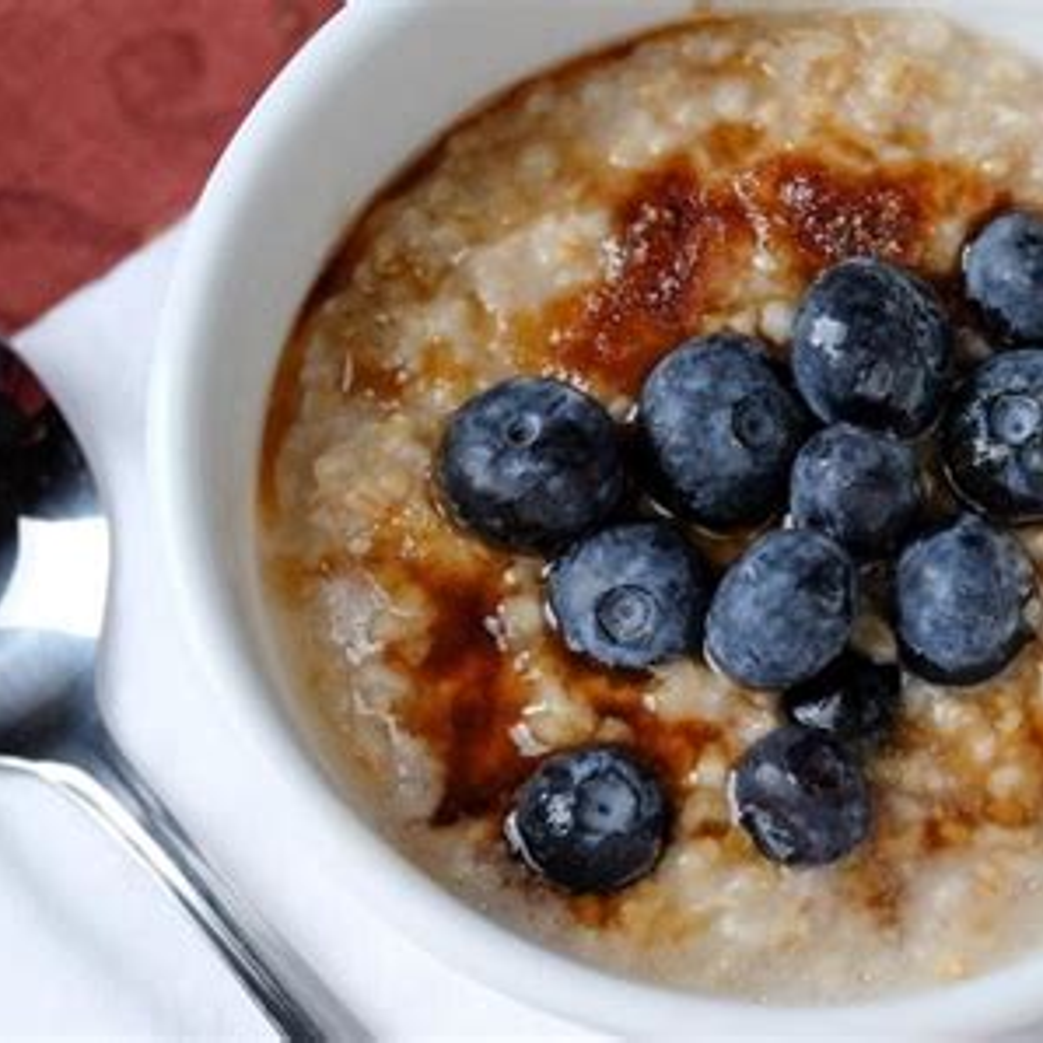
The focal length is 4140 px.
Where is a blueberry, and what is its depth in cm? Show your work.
Pixel: (722, 432)
Edge pixels: (712, 334), (729, 526)
Apparent size = sqrt((729 - 712)^2 + (526 - 334)^2) = 193 px
True size ≈ 1.5 cm
Depth = focal length * true size / apparent size = 4140 * 1.5 / 193 = 32.2 cm
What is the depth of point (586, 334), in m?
0.33
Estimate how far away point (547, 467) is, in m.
0.32
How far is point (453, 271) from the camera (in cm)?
33.6
